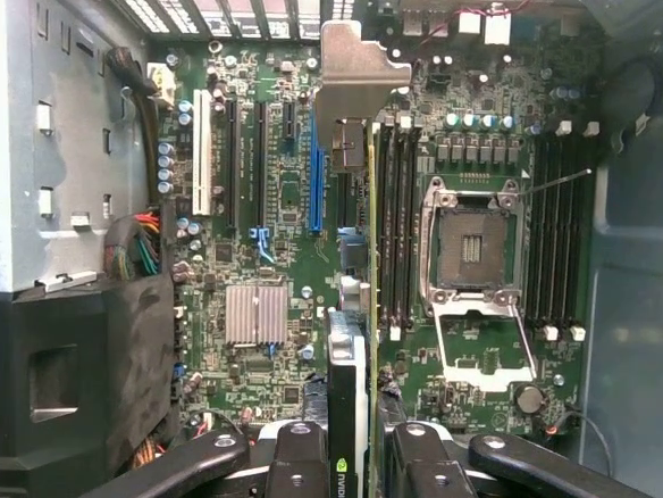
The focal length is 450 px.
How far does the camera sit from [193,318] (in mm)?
330

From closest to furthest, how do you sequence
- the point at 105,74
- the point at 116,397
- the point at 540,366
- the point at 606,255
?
the point at 116,397, the point at 105,74, the point at 606,255, the point at 540,366

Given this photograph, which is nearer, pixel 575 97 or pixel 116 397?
pixel 116 397

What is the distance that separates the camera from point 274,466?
8.8 cm

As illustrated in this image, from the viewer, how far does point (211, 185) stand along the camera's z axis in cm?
32.3

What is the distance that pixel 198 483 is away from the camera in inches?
3.37

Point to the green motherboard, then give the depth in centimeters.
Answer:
(274, 207), 32.7 centimeters

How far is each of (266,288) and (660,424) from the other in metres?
0.262

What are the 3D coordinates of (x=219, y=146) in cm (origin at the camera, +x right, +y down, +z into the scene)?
(-8.1, -7.4, 32.3)

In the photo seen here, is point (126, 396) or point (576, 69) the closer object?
point (126, 396)

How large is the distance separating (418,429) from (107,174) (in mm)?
237

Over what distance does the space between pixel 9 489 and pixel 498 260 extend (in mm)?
317

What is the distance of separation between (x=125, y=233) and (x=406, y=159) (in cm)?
19.5

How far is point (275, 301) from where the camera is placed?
328 millimetres

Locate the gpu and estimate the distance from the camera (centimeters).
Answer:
(352, 367), 12.6 centimeters

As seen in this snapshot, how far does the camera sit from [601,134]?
326mm

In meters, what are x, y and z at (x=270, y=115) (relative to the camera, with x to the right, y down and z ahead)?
(-0.044, -0.096, 0.323)

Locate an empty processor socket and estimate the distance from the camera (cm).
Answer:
[471,247], 33.1 cm

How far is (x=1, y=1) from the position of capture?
0.177 m

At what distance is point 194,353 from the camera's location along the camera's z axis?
13.06 inches
